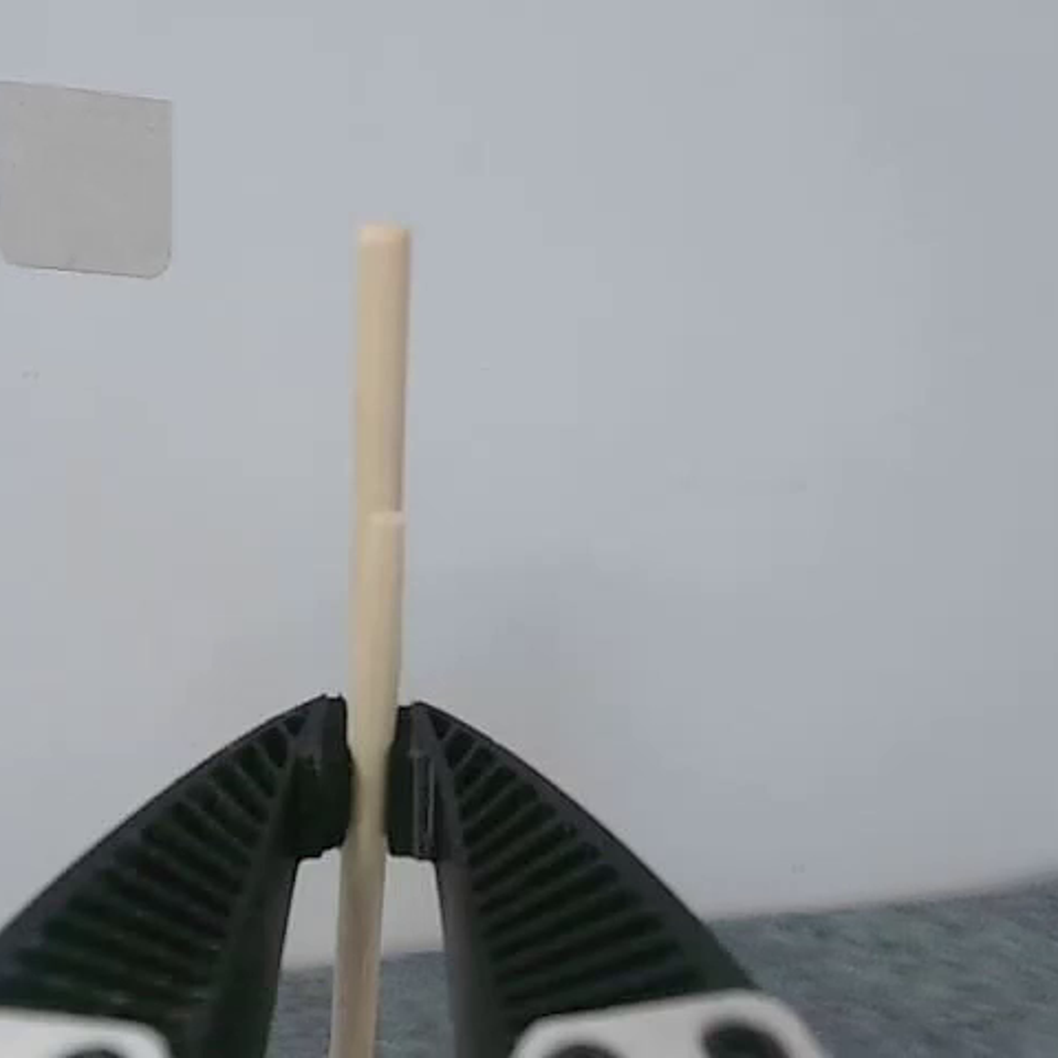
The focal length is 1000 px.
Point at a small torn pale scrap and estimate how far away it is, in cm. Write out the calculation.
Pixel: (82, 170)
Edge pixels: (79, 91), (79, 270)
Span in the image = 270 - 91 = 179 px
Real span: about 5.4 cm
Depth = focal length * real span / span in the image = 1000 * 5.4 / 179 = 30.2 cm
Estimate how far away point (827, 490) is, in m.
0.42
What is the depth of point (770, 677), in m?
0.46
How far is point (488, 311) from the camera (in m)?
0.36
